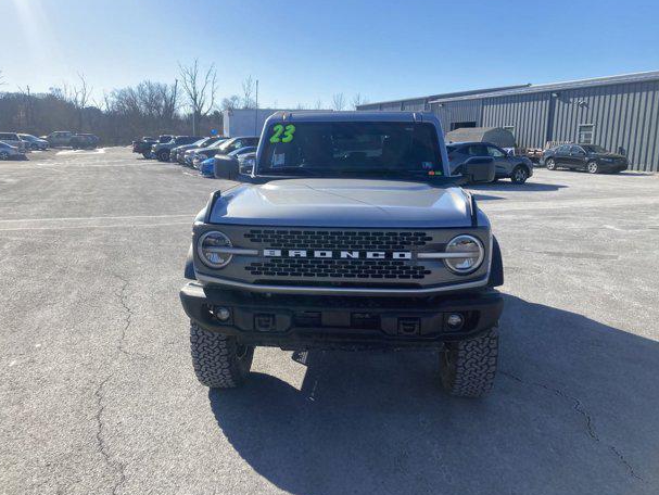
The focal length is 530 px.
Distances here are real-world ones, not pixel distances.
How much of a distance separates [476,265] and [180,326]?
3029 millimetres

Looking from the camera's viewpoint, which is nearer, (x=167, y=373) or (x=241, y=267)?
(x=241, y=267)

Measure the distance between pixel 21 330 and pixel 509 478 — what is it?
431 centimetres

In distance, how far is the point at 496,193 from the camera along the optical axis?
55.5ft

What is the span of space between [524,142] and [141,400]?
119 ft

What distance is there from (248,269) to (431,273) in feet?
3.46

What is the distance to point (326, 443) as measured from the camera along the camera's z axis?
308 centimetres

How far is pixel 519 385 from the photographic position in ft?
12.5

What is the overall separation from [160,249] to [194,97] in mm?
64962

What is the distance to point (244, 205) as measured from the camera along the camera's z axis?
330cm

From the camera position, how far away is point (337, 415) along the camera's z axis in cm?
340

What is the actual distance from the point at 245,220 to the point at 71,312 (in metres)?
3.22

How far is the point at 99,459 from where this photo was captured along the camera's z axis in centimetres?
289

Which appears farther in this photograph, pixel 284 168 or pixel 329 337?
pixel 284 168

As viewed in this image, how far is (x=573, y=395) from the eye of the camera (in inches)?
145

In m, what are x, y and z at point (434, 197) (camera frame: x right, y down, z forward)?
(0.70, -0.34, 3.52)

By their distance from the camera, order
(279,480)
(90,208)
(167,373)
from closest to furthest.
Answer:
(279,480) < (167,373) < (90,208)

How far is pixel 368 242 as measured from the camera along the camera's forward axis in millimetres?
2978

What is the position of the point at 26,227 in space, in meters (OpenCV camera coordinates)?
(-5.87, -0.39, 10.24)

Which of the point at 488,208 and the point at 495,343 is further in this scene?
the point at 488,208

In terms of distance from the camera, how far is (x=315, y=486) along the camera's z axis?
2.69 m

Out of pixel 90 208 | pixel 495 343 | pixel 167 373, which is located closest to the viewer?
pixel 495 343

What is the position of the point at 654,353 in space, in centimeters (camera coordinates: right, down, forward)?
(274, 89, 445)
